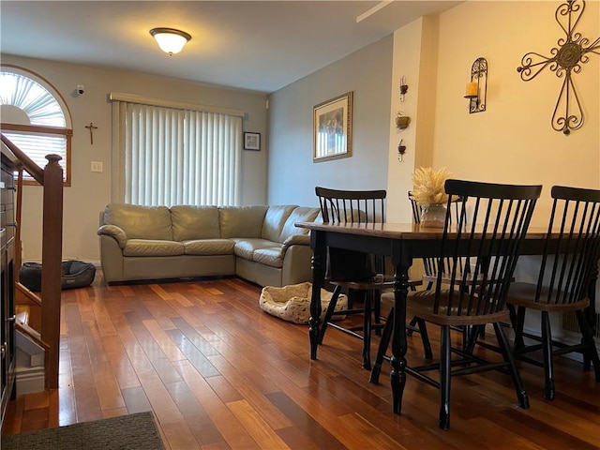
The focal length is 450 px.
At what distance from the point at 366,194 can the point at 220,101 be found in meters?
3.93

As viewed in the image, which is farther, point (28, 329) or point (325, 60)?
point (325, 60)

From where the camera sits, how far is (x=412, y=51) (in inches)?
146

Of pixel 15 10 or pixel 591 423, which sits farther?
pixel 15 10

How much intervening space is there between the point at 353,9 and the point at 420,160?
4.35 ft

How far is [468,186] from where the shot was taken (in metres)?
1.66

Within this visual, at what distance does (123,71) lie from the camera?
553 cm

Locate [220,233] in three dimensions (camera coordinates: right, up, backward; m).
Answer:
(-0.97, -0.11, -5.51)

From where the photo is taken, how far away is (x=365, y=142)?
4.45 metres

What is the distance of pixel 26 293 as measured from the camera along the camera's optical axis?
88.4 inches

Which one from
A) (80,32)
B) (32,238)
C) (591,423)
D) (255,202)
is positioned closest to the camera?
(591,423)

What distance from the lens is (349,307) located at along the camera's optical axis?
333 centimetres

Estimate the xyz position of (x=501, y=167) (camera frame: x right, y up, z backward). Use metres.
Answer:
(1.39, 0.40, -3.09)

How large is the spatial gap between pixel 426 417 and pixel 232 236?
3.99 metres

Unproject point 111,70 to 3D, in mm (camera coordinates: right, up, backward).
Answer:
(-2316, 1891, -5488)

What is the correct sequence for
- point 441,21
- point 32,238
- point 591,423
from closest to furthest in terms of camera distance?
point 591,423
point 441,21
point 32,238

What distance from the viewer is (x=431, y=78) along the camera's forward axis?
367 cm

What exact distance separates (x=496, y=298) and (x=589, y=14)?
183 centimetres

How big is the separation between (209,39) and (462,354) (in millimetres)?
3627

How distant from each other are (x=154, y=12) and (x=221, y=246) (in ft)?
7.84

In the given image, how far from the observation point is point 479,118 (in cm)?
325

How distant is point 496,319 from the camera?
6.13 feet

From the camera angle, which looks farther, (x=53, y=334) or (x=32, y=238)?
(x=32, y=238)
